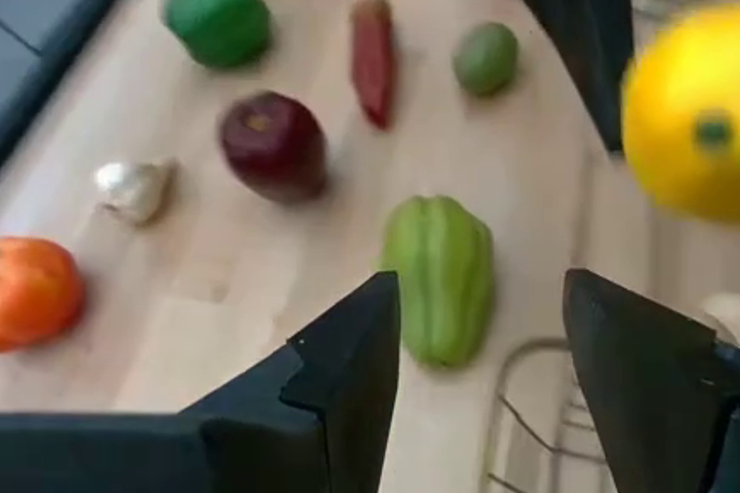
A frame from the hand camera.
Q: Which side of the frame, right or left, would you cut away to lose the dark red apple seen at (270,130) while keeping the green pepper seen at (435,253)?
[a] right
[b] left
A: b
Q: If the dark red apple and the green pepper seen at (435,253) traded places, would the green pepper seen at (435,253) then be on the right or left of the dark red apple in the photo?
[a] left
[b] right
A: a
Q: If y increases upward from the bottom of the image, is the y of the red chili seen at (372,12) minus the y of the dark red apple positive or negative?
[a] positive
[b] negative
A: a
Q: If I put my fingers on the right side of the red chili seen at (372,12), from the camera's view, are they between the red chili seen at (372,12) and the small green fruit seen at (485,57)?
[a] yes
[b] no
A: a
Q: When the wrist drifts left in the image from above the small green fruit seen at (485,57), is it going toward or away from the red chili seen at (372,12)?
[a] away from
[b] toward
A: b
